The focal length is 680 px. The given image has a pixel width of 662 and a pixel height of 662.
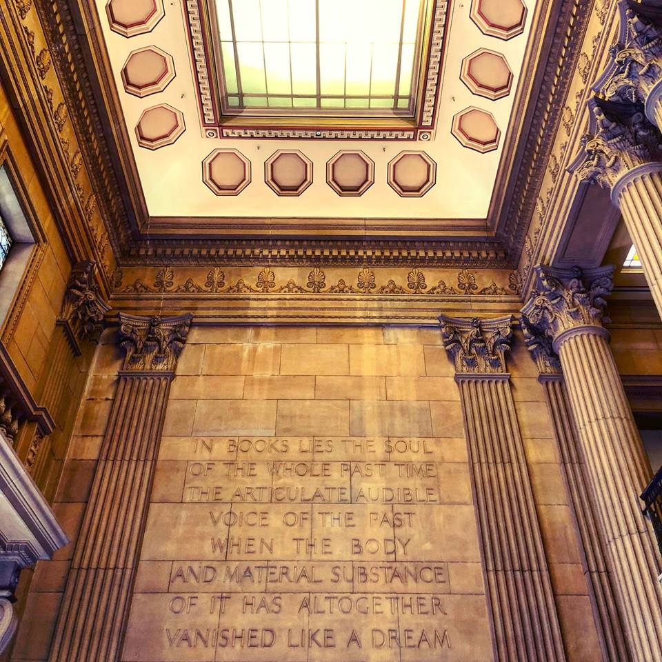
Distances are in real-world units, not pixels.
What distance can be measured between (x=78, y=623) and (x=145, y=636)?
80cm

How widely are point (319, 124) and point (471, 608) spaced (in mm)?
7839

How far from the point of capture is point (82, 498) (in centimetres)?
889

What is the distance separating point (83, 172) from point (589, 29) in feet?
22.9

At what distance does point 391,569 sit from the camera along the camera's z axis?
8344 millimetres

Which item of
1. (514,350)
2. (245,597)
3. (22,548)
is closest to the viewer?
(22,548)

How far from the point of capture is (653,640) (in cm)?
671

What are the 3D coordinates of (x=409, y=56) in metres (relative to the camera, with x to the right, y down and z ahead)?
(1.27, -4.41, 10.92)

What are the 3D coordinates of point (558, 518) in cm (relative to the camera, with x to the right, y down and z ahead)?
(293, 242, 873)

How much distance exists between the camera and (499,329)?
1050 cm

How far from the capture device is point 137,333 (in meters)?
10.5

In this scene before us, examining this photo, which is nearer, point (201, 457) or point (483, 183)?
point (201, 457)

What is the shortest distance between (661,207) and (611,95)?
4.69 feet

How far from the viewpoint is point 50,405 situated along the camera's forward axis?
893cm

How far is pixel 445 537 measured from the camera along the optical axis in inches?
339

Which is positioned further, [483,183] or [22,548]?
[483,183]

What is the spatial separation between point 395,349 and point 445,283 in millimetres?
1634

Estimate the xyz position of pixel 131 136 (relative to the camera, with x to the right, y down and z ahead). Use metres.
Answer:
(-3.27, -3.19, 11.09)

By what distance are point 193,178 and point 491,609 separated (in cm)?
834

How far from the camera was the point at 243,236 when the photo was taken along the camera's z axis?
37.9 feet

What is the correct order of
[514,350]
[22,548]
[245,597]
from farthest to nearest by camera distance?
[514,350], [245,597], [22,548]

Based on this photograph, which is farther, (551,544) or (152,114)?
(152,114)

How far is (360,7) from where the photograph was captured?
10383mm
